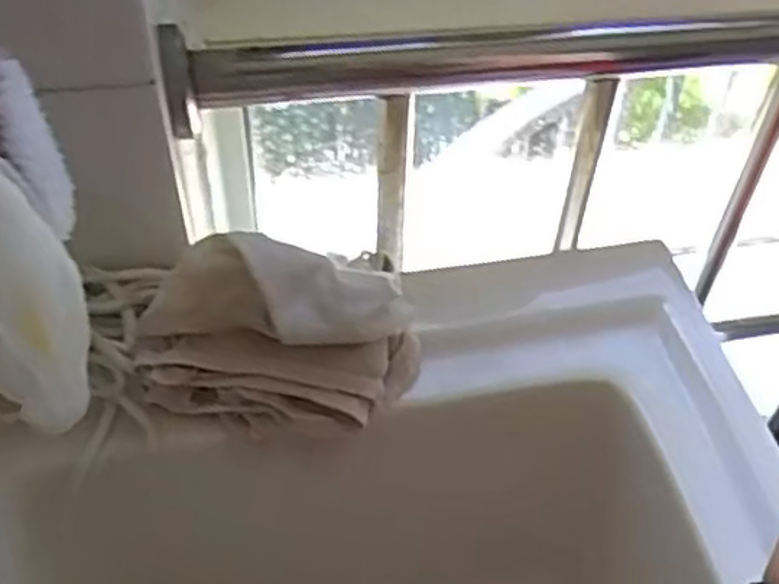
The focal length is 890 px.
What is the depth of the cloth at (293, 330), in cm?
44.5
